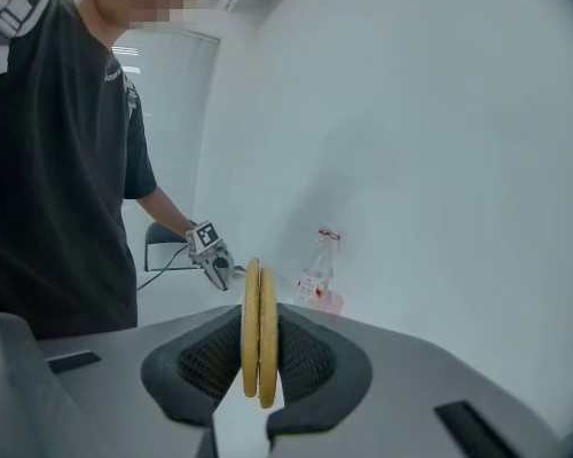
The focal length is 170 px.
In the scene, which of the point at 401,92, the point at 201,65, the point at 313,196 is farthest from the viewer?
the point at 201,65

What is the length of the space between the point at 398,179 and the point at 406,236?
145 mm

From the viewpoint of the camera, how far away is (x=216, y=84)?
1.06 m

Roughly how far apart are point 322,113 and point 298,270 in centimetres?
60.8

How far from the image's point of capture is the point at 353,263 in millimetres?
512

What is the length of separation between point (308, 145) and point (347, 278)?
1.608 feet

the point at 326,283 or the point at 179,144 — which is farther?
the point at 179,144

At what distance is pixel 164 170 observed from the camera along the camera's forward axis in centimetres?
111.1

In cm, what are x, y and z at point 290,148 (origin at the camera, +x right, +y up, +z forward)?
(2.2, 33.7, 68.3)

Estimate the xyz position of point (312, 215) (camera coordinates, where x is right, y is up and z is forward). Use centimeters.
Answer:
(9.4, 4.7, 62.9)

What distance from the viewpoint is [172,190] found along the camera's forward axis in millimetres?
1194

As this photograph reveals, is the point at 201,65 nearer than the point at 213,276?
No

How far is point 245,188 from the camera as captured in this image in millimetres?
888

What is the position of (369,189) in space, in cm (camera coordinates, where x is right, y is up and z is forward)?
(23.7, 10.9, 46.8)

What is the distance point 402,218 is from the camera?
403 millimetres

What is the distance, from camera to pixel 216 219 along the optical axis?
1.13m

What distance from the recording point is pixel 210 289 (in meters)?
0.59

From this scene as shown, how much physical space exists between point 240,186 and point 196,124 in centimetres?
78.2

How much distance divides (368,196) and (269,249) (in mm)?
487

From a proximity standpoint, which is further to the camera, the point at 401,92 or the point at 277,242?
the point at 277,242

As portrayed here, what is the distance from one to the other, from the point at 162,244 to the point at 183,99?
1.20 metres

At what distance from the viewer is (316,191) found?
1.999 feet

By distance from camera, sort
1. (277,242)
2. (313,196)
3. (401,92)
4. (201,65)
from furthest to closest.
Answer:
(201,65) > (277,242) > (313,196) > (401,92)
